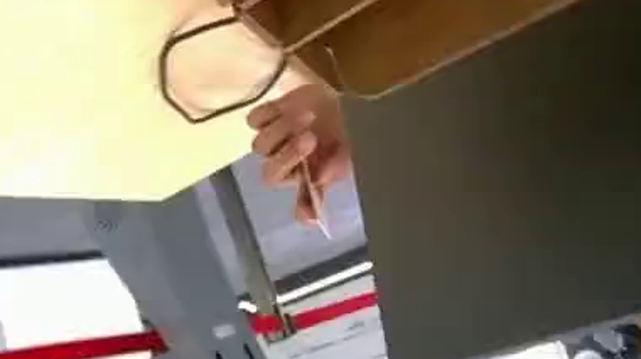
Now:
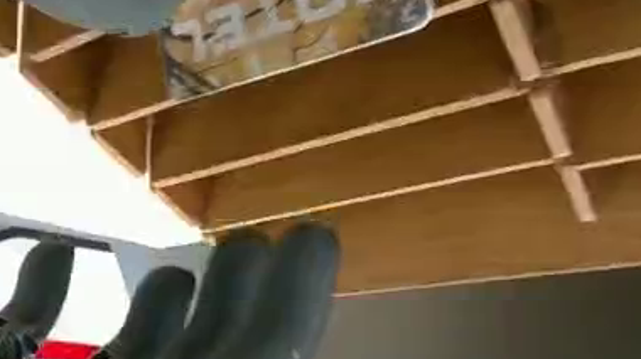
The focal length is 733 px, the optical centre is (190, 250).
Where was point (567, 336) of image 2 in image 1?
[620, 71]
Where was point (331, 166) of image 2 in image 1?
out of view
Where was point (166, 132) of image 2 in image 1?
out of view
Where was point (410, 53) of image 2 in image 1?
out of view
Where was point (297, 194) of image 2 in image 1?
out of view
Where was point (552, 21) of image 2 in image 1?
out of view
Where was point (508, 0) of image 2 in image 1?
out of view
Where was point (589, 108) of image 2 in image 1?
out of view
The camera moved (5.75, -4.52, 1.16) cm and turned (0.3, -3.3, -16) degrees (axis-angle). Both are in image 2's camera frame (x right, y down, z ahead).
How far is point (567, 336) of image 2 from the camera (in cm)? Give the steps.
In image 1: (620, 71)
Lens distortion: small
With the camera's turn undone = (620, 71) rotated by (-0.3, 3.3, 16) degrees = (712, 204)
Shift in x = 712 − 567 = 145 px
Pixels from centre = 712 − 190 = 522 px
Depth = (focal length × move right − pixels from centre × move ahead) ÷ shift = (733 × 5.75 − 522 × 1.16) ÷ 145 = (4214.75 − 605.52) ÷ 145 = 3609.23 ÷ 145 = 24.9 cm
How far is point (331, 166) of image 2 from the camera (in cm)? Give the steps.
In image 1: out of view, so can't triangulate
Depth by eye ≈ 20.1 cm
